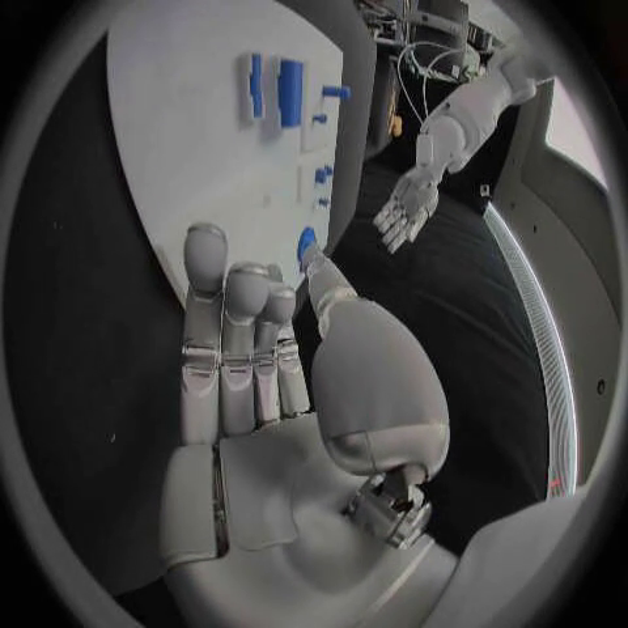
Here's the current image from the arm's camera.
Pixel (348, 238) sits 116.0 cm from the camera.
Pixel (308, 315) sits 83.1 cm from the camera.
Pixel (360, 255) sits 106.6 cm from the camera.
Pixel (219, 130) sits 10.1 cm from the camera.
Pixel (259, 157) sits 15.3 cm from the camera.
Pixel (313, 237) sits 33.5 cm from the camera.
